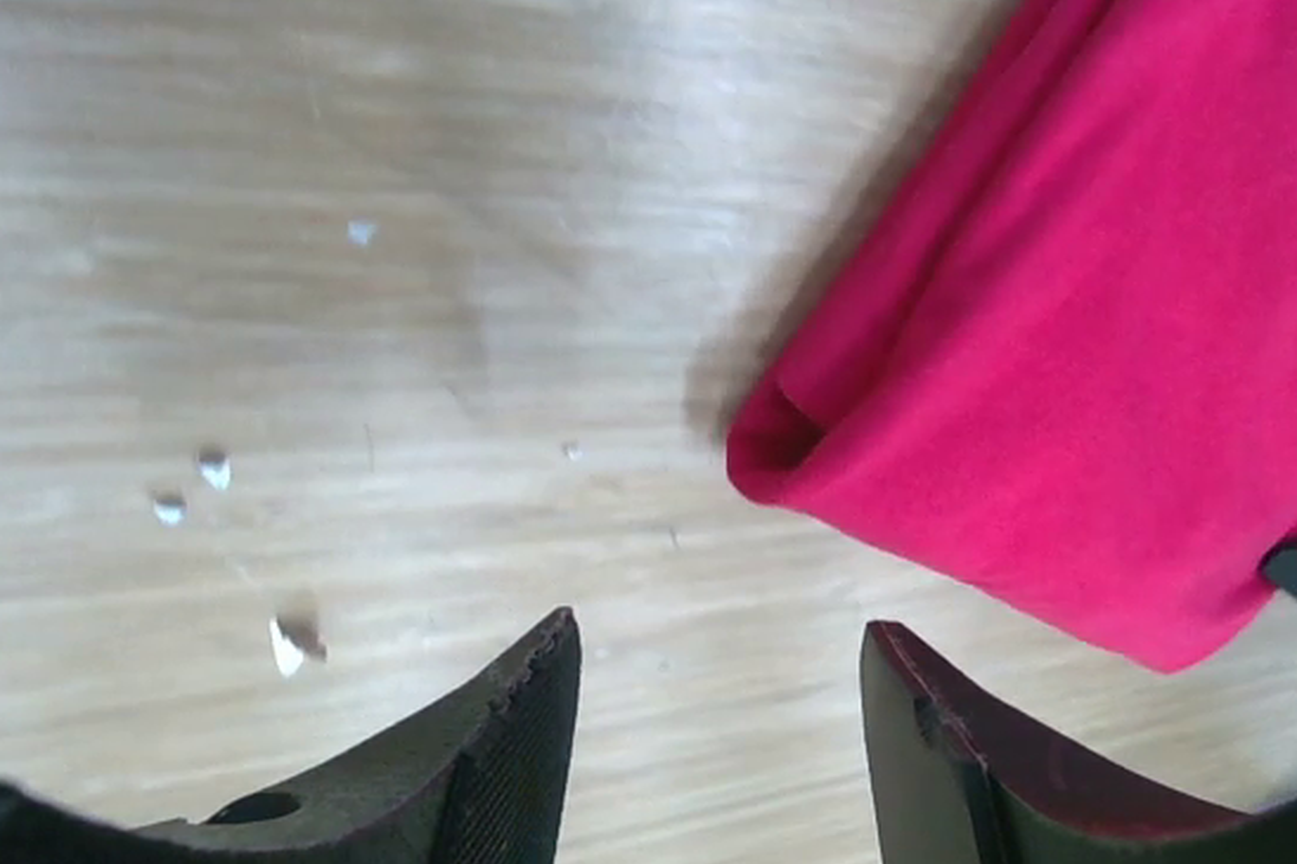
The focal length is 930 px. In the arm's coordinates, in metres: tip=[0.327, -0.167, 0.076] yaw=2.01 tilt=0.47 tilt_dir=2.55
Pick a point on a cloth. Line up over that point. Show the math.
Cloth: at (1175, 301)
Where the gripper would land: (607, 436)
Offset right in the image ≈ 0.128 m
Offset up in the image ≈ 0.017 m
Image right, in the arm's axes = (cos(yaw), sin(yaw)) = (cos(2.01), sin(2.01)) = (-0.425, 0.905)
Image up, in the arm's axes = (-sin(yaw), cos(yaw)) = (-0.905, -0.425)
Move = offset right * image right + offset up * image up = 0.128 * (-0.425, 0.905) + 0.017 * (-0.905, -0.425) = (-0.070, 0.109) m
Target = tip + move = (0.327, -0.167) + (-0.070, 0.109) = (0.257, -0.058) m
Distance to move = sqrt((-0.070)^2 + 0.109^2) = 0.130 m
Lined up before moving (within 0.02 m)? 0.130 >= 0.02, so no
